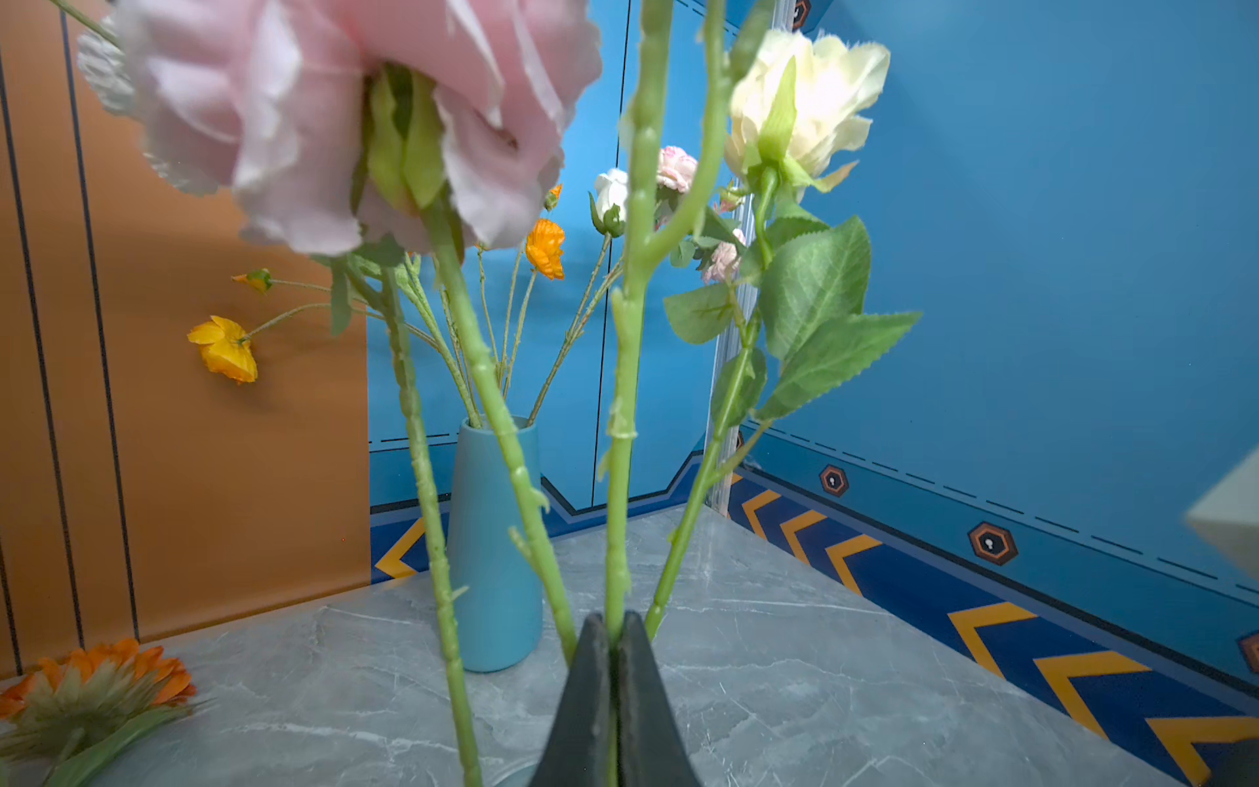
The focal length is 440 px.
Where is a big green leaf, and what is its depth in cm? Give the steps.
Pixel: (701, 309)
Opposite edges: (671, 324), (734, 306)
Size in pixels = √((734 - 671)² + (324 - 306)²) = 66 px
Actual size ≈ 3.3 cm
Depth = focal length · actual size / size in pixels = 440 · 3.3 / 66 = 22.0 cm
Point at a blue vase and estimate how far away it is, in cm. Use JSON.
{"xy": [500, 602], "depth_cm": 40.1}
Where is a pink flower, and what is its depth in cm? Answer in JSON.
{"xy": [246, 72], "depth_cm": 6.5}
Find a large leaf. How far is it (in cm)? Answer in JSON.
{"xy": [815, 282], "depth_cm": 17.0}
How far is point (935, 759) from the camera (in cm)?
37.3
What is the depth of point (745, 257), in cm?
19.7
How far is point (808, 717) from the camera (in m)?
0.401
